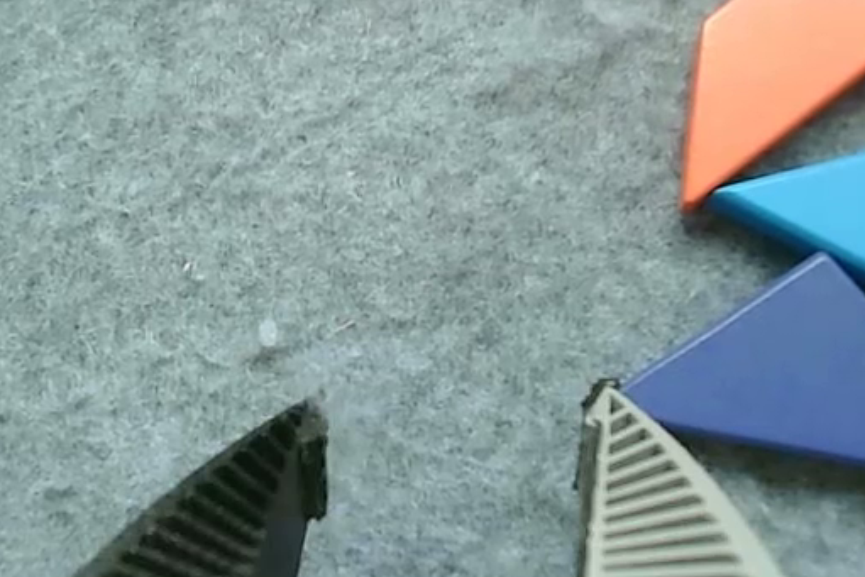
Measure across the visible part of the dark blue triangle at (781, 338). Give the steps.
True size ≈ 3.0 cm
Edges: (764, 446), (793, 271)
Apparent size = √((793 − 764)² + (446 − 271)²) = 177 px
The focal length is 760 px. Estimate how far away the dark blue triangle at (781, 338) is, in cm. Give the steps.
Depth = focal length × true size ÷ apparent size = 760 × 3.0 ÷ 177 = 12.9 cm
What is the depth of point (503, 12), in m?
0.16
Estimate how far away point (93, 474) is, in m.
0.17
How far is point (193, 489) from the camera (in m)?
0.10
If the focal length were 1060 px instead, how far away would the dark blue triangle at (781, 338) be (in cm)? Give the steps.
Depth = focal length × true size ÷ apparent size = 1060 × 3.0 ÷ 177 = 18.0 cm
